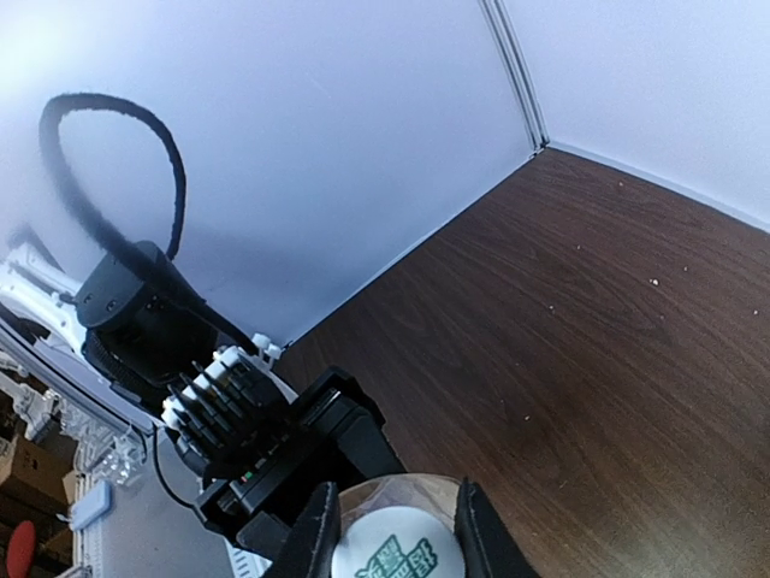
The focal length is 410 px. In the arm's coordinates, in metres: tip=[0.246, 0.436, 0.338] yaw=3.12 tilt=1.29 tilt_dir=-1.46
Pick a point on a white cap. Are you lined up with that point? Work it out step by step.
White cap: pixel (397, 541)
Spot straight below the gripper: below the picture
Error right in the picture: about 0.004 m
Error up in the picture: about -0.012 m (measured in the arm's xy plane; from this camera angle, the point appears above the landing spot)
Picture right, in the arm's axes = (cos(yaw), sin(yaw)) = (cos(3.12), sin(3.12)) = (-1.000, 0.022)
Picture up, in the arm's axes = (-sin(yaw), cos(yaw)) = (-0.022, -1.000)
Move = error right * picture right + error up * picture up = 0.004 * (-1.000, 0.022) + (-0.012) * (-0.022, -1.000) = (-0.004, 0.012) m
Goal = tip + move = (0.246, 0.436) + (-0.004, 0.012) = (0.242, 0.448) m
Distance to move = sqrt((-0.004)^2 + 0.012^2) = 0.013 m
Lined up (within 0.02 m)? 0.013 < 0.02, so yes
